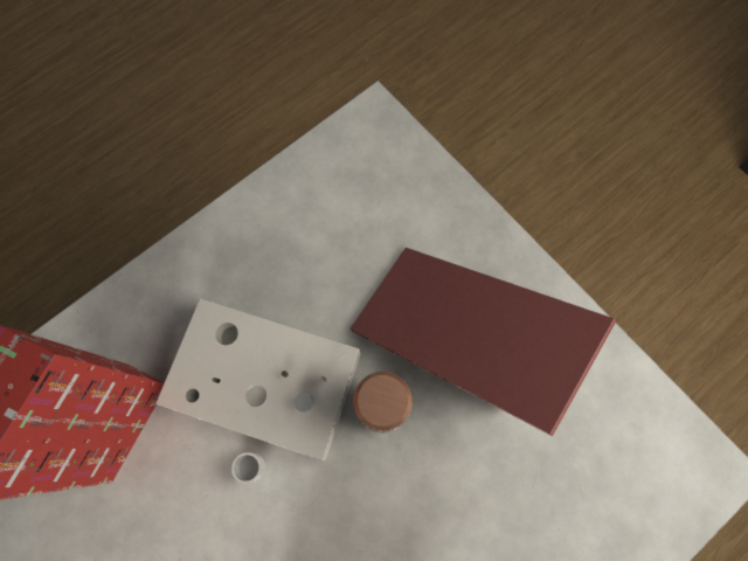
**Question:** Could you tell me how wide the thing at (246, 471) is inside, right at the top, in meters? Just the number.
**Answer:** 0.027

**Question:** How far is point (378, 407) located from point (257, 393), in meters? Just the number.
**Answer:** 0.167

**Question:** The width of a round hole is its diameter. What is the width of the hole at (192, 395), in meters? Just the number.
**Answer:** 0.015

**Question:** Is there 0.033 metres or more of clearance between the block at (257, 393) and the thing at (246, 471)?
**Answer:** no

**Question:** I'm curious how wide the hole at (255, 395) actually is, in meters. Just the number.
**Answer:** 0.023

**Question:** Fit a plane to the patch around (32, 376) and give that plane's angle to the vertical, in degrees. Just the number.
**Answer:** 89

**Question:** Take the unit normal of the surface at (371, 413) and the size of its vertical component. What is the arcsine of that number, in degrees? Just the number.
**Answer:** 89

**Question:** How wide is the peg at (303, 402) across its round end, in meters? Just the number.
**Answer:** 0.019

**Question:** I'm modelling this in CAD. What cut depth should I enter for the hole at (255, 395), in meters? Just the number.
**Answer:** 0.007

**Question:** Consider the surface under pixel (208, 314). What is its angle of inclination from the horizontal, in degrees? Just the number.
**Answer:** 0

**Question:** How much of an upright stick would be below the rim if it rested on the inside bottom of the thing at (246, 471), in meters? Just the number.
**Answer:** 0.020

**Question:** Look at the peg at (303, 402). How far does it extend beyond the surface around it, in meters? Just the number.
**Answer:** 0.013

